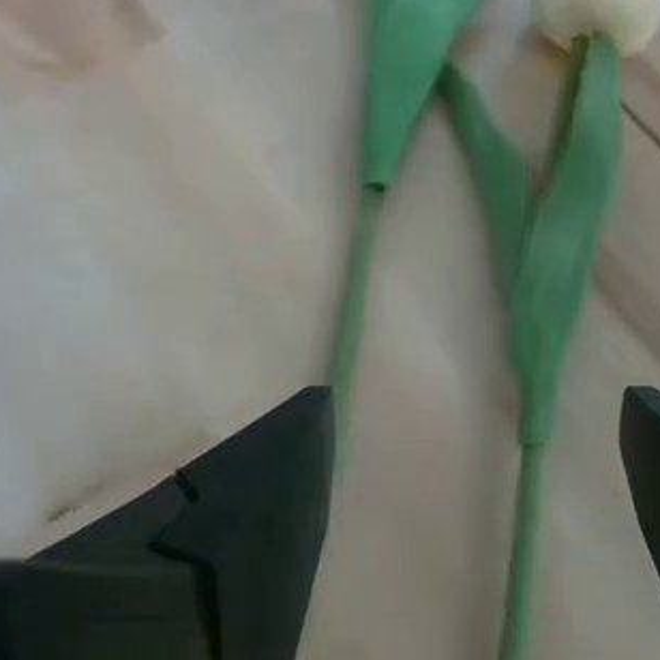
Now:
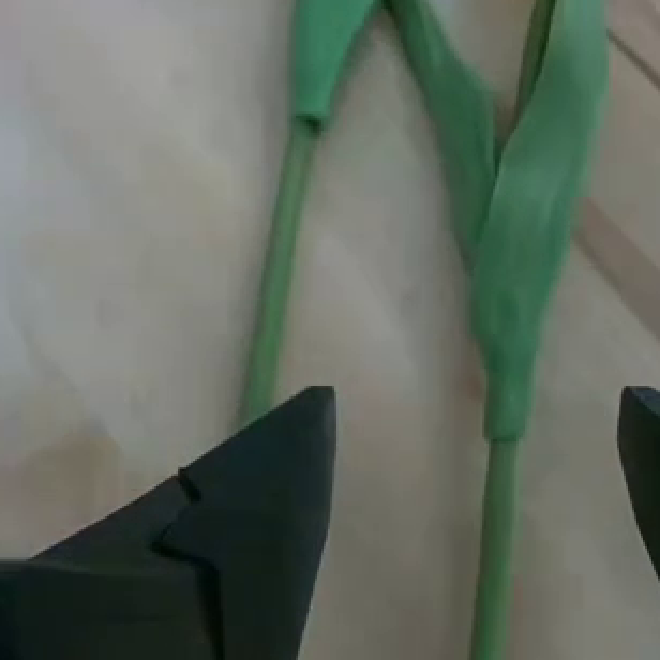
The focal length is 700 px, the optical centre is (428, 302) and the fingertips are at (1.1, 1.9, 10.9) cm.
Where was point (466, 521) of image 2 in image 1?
[500, 518]
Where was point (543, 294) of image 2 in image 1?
[567, 326]
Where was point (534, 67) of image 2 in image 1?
[560, 142]
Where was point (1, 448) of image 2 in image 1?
[136, 444]
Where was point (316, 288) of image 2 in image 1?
[381, 324]
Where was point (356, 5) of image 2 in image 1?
[416, 91]
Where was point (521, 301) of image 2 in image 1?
[550, 332]
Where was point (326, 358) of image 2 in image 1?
[388, 381]
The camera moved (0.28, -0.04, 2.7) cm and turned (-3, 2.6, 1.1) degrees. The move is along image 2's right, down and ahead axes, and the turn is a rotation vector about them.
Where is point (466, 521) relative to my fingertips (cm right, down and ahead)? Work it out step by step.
In image 1: (500, 518)
Lens distortion: small
Corrected for the turn = (500, 518) rotated by (3, -2.6, -1.1) degrees = (471, 477)
Shift in y = 477 − 521 = -44 px
Pixels from centre = 477 − 302 = 175 px
Depth = (focal length × move down − pixels from centre × move ahead) ÷ shift = (700 × (-0.04) − 175 × 2.7) ÷ (-44) = (-28 − 472.5) ÷ (-44) = -500.5 ÷ (-44) = 11.4 cm
Right of the camera = (x − centre x) × depth ÷ focal length = (466 − 428) × 11.4 ÷ 700 = 0.6 cm
Down from the camera = (y − centre y) × depth ÷ focal length = (521 − 302) × 11.4 ÷ 700 = 3.6 cm
From the fingertips = (right, down, depth) − fingertips = (0.6, 3.6, 11.4) − (1.1, 1.9, 10.9) = (-0.5, 1.7, 0.5) cm
Between the fingers? maybe
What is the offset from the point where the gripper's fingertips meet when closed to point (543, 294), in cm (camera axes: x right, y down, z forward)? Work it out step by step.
In image 1: (567, 326)
Lens distortion: small
Corrected for the turn = (567, 326) rotated by (3, -2.6, -1.1) degrees = (534, 287)
Shift in x = 534 − 543 = -9 px, too small to triangulate
Estimated depth ≈ 12.5 cm
Right of the camera = (x − centre x) × depth ÷ focal length = (543 − 428) × 12.5 ÷ 700 = 2.1 cm
Down from the camera = (y − centre y) × depth ÷ focal length = (294 − 302) × 12.5 ÷ 700 = -0.1 cm
From the fingertips = (right, down, depth) − fingertips = (2.1, -0.1, 12.5) − (1.1, 1.9, 10.9) = (1.0, -2.0, 1.6) cm
Between the fingers? no
